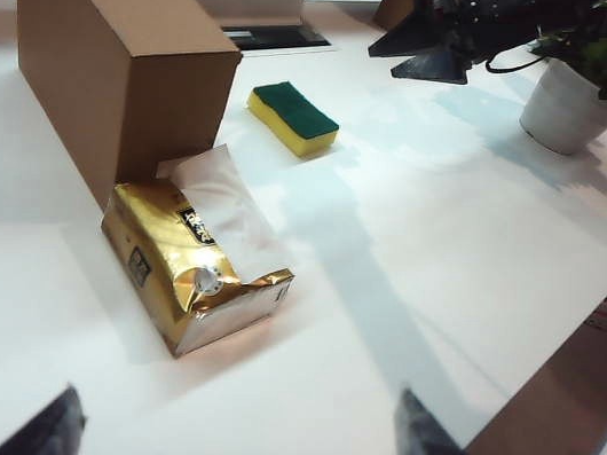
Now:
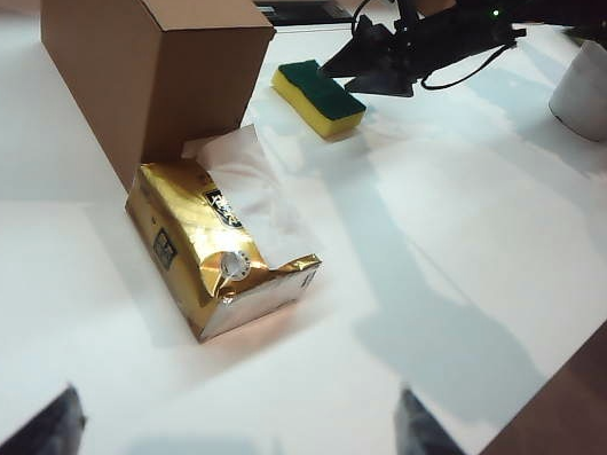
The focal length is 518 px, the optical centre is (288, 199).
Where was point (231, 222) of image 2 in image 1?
[204, 239]
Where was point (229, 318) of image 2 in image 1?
[203, 332]
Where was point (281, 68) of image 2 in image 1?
[255, 90]
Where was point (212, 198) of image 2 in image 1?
[185, 216]
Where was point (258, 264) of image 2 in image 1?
[230, 279]
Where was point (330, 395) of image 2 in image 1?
[305, 407]
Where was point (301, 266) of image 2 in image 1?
[274, 280]
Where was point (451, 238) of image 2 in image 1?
[424, 251]
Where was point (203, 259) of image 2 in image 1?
[176, 276]
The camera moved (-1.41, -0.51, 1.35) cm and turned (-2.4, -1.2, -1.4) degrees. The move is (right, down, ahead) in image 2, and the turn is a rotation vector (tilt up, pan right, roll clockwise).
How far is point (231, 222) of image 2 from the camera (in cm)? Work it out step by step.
Match in image 1: (204, 239)
Lens distortion: small
Without the rotation = (204, 239) rotated by (2.4, 1.2, 1.4) degrees = (215, 215)
Disparity in x = 215 − 231 = -16 px
Pixels from centre = 215 − 288 = -73 px
Depth = (focal length × move right − pixels from centre × move ahead) / disparity = (518 × (-1.41) − (-73) × 1.35) / (-16) = (-730.38 − (-98.55)) / (-16) = -631.83 / (-16) = 39.5 cm
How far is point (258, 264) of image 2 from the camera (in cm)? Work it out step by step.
Match in image 1: (230, 279)
Lens distortion: small
Without the rotation = (230, 279) rotated by (2.4, 1.2, 1.4) degrees = (240, 255)
Disparity in x = 240 − 258 = -18 px
Pixels from centre = 240 − 288 = -48 px
Depth = (focal length × move right − pixels from centre × move ahead) / disparity = (518 × (-1.41) − (-48) × 1.35) / (-18) = (-730.38 − (-64.8)) / (-18) = -665.58 / (-18) = 37.0 cm
